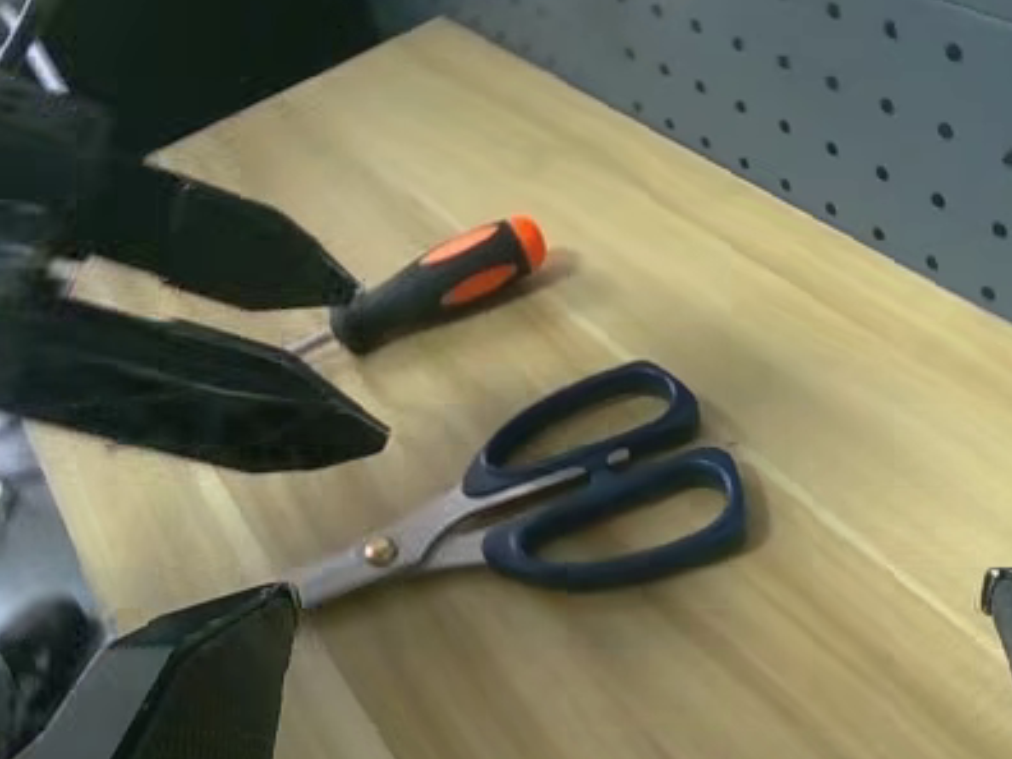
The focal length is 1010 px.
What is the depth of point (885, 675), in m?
0.256
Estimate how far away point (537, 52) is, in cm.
49.5
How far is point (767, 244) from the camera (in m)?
0.374
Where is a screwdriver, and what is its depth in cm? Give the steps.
Position in the image: (484, 259)
Endpoints: (336, 341), (540, 230)
Span in the image = √((540 − 336)² + (341 − 230)²) = 232 px
True span ≈ 8.7 cm
Distance from the camera = focal length × true span / span in the image = 1010 × 8.7 / 232 = 37.9 cm
